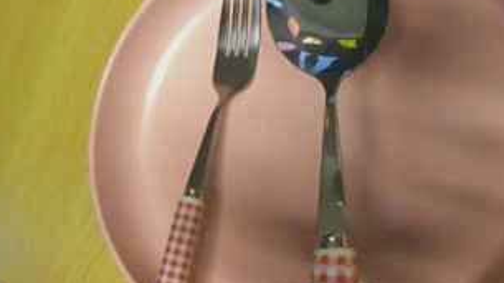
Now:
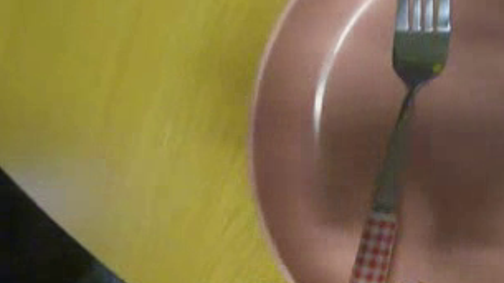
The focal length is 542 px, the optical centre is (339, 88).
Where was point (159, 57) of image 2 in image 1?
[32, 79]
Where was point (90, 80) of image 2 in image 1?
out of view
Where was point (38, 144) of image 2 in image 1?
out of view
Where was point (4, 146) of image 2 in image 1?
out of view
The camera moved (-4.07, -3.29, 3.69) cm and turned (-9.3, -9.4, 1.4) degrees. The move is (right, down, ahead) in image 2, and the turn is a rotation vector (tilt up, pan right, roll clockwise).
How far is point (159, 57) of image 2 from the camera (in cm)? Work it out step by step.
In image 1: (32, 79)
Lens distortion: too large to triangulate
Depth by eye ~ 27.7 cm
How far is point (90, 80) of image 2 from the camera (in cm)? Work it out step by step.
In image 1: out of view, so can't triangulate
Depth by eye ~ 30.1 cm
